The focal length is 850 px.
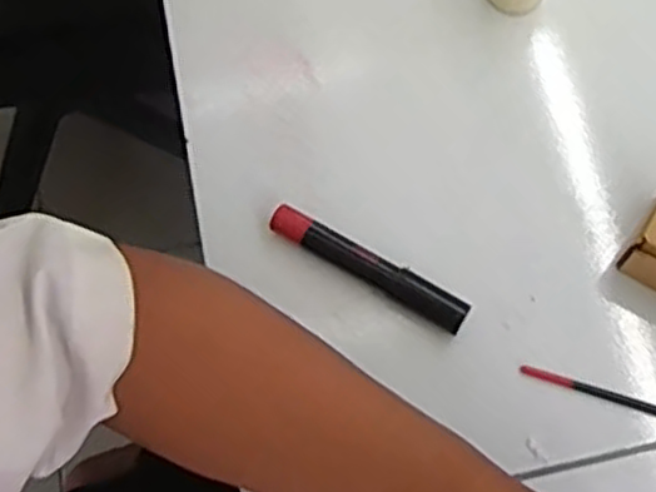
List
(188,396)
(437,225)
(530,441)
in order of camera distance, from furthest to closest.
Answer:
(437,225)
(530,441)
(188,396)

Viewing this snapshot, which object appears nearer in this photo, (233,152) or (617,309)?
(617,309)

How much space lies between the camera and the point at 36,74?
1.057 meters

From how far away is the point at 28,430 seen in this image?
0.326m

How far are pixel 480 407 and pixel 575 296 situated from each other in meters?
0.074

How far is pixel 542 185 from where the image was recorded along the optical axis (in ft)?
1.441

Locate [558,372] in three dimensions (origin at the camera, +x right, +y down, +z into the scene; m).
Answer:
(0.112, 0.061, 0.405)

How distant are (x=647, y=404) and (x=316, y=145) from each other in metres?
0.213

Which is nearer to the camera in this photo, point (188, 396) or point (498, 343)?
point (188, 396)

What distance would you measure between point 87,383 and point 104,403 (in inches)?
0.50

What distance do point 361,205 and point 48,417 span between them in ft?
0.614

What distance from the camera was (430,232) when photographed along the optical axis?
1.442 feet

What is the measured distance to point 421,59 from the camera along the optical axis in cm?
46.8

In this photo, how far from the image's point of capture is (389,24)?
1.572ft

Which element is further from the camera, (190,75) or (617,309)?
(190,75)

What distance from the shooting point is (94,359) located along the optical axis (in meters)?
0.354

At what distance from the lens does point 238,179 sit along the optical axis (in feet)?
1.486

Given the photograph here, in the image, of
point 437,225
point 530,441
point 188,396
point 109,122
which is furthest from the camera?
point 109,122

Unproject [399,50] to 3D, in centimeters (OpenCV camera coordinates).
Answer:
(4.0, -10.9, 47.2)

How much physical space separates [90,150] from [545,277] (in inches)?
37.62

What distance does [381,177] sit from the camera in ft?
1.474

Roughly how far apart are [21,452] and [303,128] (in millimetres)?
219

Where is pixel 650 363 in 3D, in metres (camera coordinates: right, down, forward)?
(0.157, 0.057, 0.405)
